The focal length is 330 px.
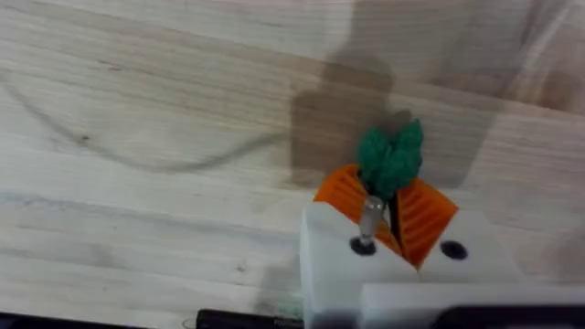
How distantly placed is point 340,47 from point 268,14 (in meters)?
0.036

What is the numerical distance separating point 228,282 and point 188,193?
0.386ft

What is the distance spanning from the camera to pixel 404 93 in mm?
169

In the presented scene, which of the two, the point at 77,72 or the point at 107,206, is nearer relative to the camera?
the point at 77,72

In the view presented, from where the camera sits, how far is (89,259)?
284 millimetres

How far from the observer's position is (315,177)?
0.691 ft

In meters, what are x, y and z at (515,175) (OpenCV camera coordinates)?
(0.138, 0.005, 0.203)

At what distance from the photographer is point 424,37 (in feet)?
0.492

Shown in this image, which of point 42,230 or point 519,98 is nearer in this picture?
point 519,98

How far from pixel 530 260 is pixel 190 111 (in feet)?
0.907

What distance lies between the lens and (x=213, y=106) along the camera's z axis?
17.9 cm

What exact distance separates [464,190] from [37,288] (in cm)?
38.5

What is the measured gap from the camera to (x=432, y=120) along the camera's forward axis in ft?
0.587

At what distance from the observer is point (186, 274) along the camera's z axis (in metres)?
0.295

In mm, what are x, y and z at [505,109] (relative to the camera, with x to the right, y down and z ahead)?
(112, -31, 173)

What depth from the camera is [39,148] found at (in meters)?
0.204

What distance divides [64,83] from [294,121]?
122mm

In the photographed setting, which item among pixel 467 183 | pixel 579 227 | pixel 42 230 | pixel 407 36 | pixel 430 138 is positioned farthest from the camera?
pixel 42 230

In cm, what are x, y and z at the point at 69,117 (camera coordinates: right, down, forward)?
(-12.5, -2.8, 18.8)

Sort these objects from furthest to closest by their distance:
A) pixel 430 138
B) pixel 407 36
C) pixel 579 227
pixel 579 227
pixel 430 138
pixel 407 36

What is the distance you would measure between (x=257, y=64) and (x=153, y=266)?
0.212 m

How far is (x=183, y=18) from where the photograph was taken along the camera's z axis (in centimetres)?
14.9

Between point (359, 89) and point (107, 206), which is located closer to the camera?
point (359, 89)
